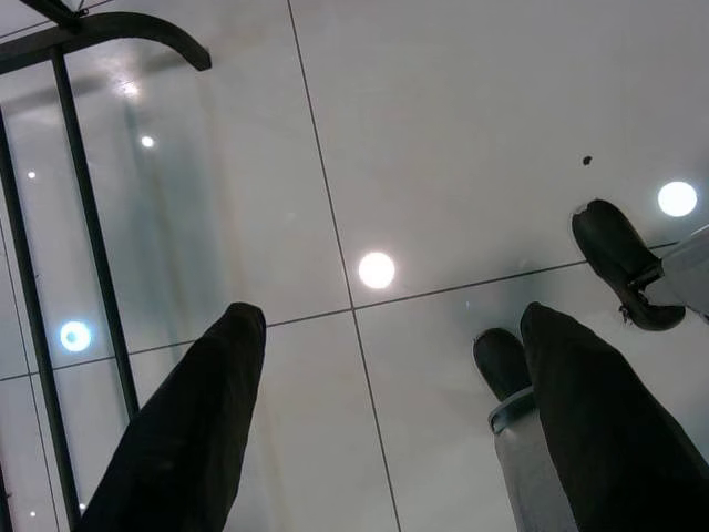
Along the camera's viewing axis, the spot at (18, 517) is 721 millimetres out.
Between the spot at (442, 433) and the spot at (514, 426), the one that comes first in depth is the spot at (514, 426).
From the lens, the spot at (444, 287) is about 639 millimetres away.
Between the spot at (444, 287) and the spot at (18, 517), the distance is 783 millimetres.
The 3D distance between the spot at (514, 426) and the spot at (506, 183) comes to 429 millimetres.
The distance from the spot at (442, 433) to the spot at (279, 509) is 281 millimetres.
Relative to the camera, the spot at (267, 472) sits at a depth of 681 millimetres.
